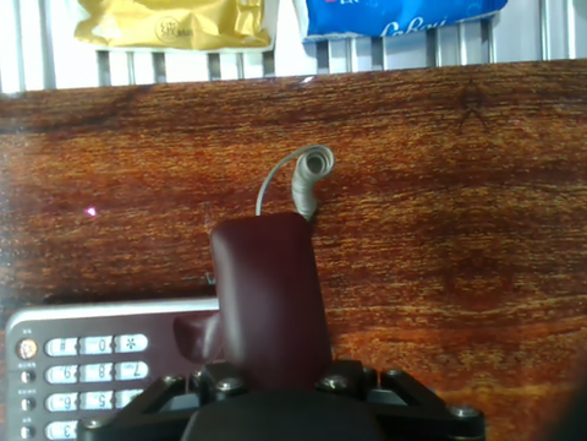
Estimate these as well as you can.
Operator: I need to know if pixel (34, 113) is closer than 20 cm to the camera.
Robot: no
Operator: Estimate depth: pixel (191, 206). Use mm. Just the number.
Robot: 403
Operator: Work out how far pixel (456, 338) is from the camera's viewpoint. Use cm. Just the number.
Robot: 41.2
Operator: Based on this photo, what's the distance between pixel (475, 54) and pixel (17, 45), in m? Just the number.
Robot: 0.328
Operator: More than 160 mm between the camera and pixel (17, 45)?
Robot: yes
